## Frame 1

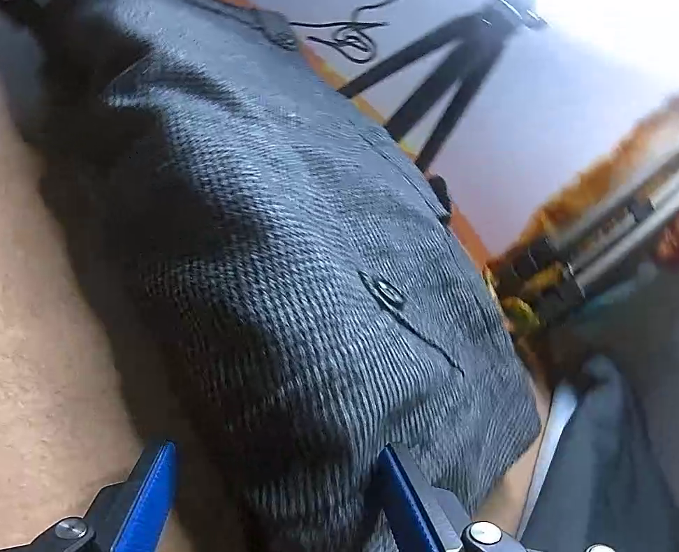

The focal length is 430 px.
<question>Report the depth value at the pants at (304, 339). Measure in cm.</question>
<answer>9.8 cm</answer>
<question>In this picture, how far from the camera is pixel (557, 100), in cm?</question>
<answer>33.7 cm</answer>
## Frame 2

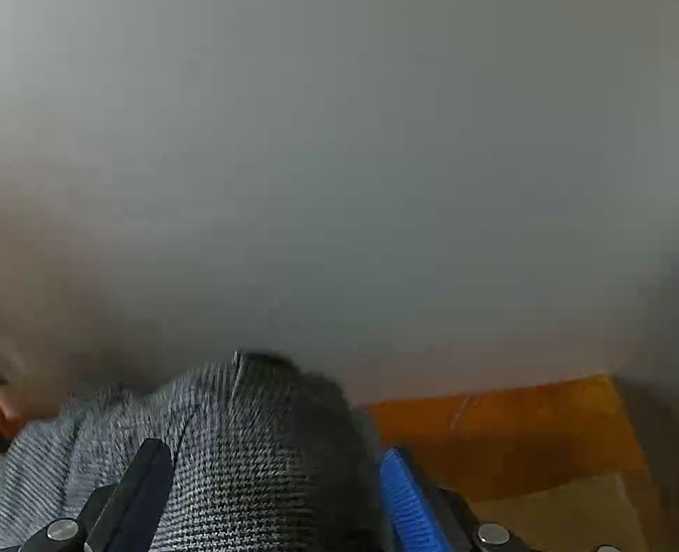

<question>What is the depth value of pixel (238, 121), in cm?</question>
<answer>18.5 cm</answer>
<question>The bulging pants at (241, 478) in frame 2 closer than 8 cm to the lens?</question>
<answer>No</answer>
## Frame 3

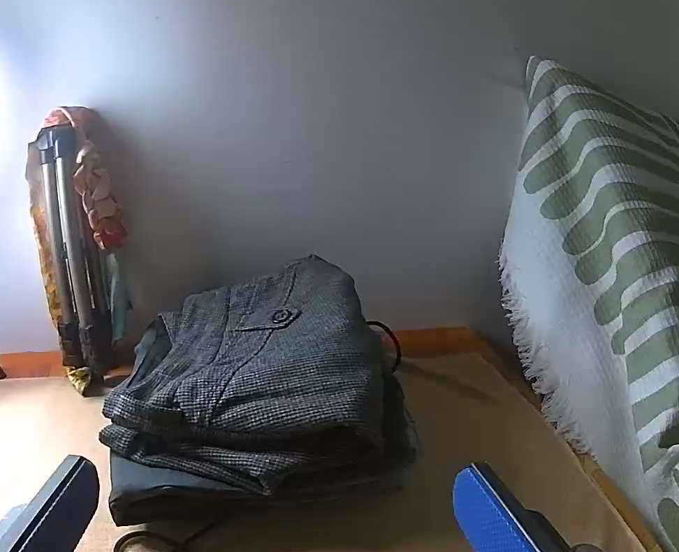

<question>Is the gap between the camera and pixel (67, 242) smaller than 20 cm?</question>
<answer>No</answer>
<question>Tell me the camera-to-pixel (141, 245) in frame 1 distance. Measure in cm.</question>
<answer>11.7 cm</answer>
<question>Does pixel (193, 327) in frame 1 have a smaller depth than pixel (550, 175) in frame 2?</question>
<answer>Yes</answer>
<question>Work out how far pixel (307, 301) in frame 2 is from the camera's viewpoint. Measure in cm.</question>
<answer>25.1 cm</answer>
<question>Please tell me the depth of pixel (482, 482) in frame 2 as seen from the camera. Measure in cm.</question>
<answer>24.6 cm</answer>
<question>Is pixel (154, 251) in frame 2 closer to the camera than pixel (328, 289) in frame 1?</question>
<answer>No</answer>
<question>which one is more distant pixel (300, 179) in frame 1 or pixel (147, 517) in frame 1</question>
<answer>Pixel (300, 179) in frame 1</answer>
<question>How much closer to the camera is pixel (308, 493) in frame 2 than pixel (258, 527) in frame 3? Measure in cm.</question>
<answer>16.3 cm</answer>
